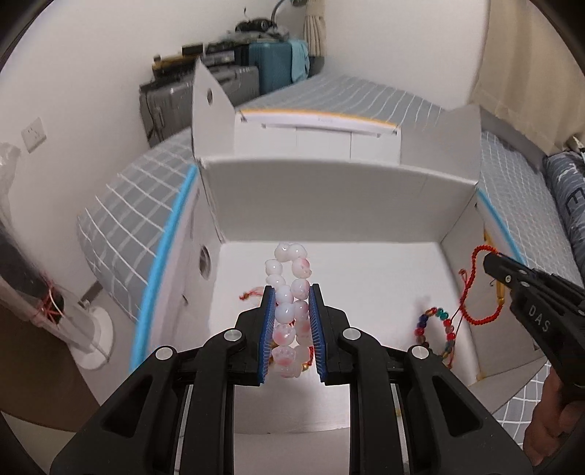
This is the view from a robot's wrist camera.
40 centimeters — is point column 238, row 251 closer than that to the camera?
Yes
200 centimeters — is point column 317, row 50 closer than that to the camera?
Yes
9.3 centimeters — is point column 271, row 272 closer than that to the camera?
No
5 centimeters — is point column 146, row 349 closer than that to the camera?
No
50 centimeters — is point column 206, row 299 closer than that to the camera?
Yes
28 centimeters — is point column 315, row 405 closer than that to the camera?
Yes
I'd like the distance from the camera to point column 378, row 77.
90.5 centimeters
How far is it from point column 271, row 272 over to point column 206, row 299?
11.5 centimeters
